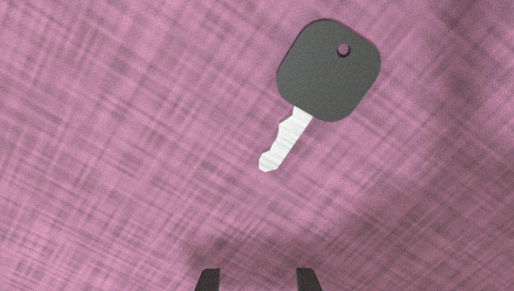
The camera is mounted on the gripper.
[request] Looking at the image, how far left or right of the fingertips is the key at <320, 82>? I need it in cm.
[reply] 1.8 cm to the right.
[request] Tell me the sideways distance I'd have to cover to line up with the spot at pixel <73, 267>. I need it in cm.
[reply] 7.4 cm to the left.
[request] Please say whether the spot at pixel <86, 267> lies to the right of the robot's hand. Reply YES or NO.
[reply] NO.
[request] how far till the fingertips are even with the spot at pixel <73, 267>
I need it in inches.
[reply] 0.2 in.
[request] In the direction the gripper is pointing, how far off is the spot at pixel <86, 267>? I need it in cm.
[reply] 0.5 cm.
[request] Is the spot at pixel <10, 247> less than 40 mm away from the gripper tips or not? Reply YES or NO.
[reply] NO.
